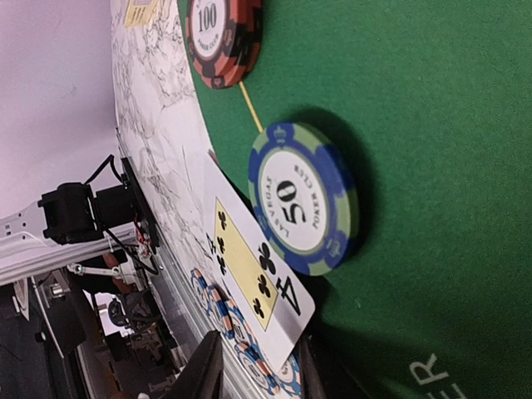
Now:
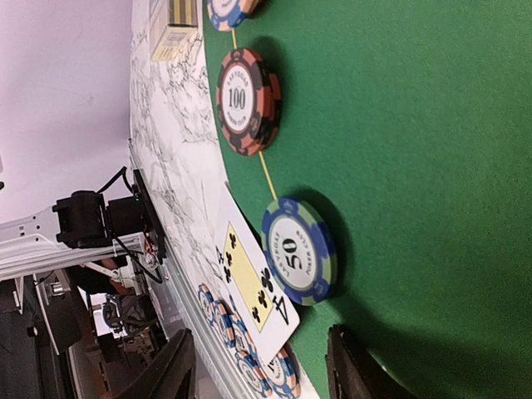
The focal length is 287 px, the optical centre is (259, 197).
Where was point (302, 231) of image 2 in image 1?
[303, 164]
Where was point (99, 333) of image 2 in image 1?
[106, 333]
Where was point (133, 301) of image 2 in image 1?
[138, 298]
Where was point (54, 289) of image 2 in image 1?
[54, 291]
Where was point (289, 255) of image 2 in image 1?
[287, 205]
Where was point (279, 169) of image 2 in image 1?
[266, 95]
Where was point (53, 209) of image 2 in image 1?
[39, 205]
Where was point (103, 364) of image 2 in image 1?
[113, 363]
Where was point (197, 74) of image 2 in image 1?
[170, 27]
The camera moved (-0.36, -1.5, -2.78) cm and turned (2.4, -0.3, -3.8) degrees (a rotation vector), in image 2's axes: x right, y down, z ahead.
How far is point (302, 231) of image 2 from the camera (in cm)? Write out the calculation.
Match in image 1: (303, 164)
Lens distortion: small
Without the rotation = (303, 164) rotated by (-2.4, 0.3, 3.8) degrees = (306, 179)
Parallax in y = 179 − 231 = -52 px
Pixels from centre = 179 − 197 = -18 px
Depth = (focal length × move down − pixels from centre × move ahead) ÷ parallax = (287 × (-1.5) − (-18) × (-2.78)) ÷ (-52) = (-430.5 − 50.04) ÷ (-52) = -480.54 ÷ (-52) = 9.2 cm
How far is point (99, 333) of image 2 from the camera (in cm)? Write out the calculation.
Match in image 1: (106, 333)
Lens distortion: too large to triangulate
Depth by eye ≈ 287.5 cm
